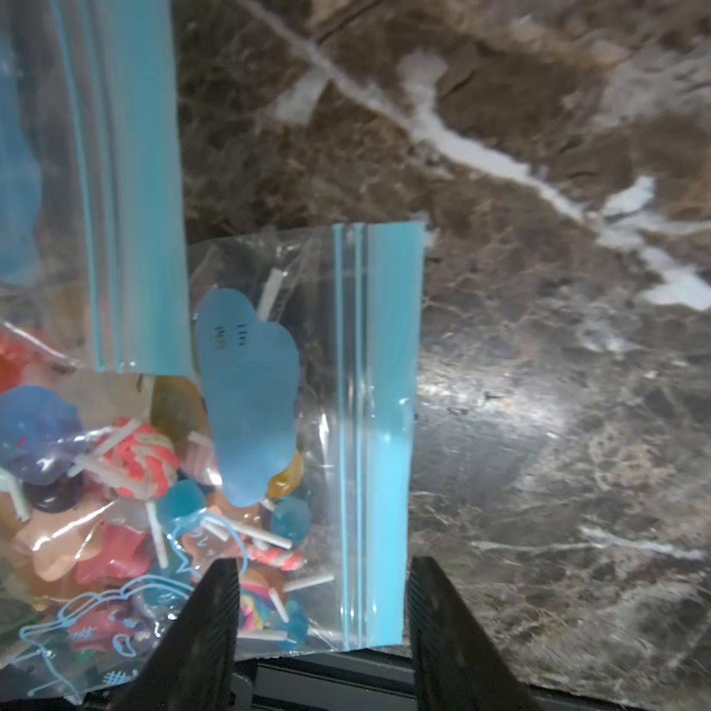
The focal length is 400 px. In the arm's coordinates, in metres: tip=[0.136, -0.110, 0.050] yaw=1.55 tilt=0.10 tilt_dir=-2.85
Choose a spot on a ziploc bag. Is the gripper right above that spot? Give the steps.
Ziploc bag: pixel (249, 463)
Where the gripper would land: (324, 471)
Gap right in the picture ≈ -0.022 m
Gap up in the picture ≈ 0.013 m
Picture right, in the arm's axes = (cos(yaw), sin(yaw)) = (cos(1.55), sin(1.55)) = (0.021, 1.000)
Picture up, in the arm's axes = (-sin(yaw), cos(yaw)) = (-1.000, 0.021)
Move = gap right × picture right + gap up × picture up = -0.022 × (0.021, 1.000) + 0.013 × (-1.000, 0.021) = (-0.013, -0.022) m
Target = tip + move = (0.136, -0.110) + (-0.013, -0.022) = (0.123, -0.132) m
Length of the move = √((-0.013)² + (-0.022)²) = 0.026 m
Lined up (within 0.02 m)? 0.026 ≥ 0.02, so no
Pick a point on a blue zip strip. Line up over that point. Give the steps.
Blue zip strip: pixel (63, 35)
Where the gripper would land: (324, 471)
Gap right in the picture ≈ -0.051 m
Gap up in the picture ≈ 0.108 m
Picture right, in the arm's axes = (cos(yaw), sin(yaw)) = (cos(1.55), sin(1.55)) = (0.021, 1.000)
Picture up, in the arm's axes = (-sin(yaw), cos(yaw)) = (-1.000, 0.021)
Move = gap right × picture right + gap up × picture up = -0.051 × (0.021, 1.000) + 0.108 × (-1.000, 0.021) = (-0.109, -0.049) m
Target = tip + move = (0.136, -0.110) + (-0.109, -0.049) = (0.027, -0.159) m
Length of the move = √((-0.109)² + (-0.049)²) = 0.120 m
Lined up already (within 0.02 m)? 0.120 ≥ 0.02, so no
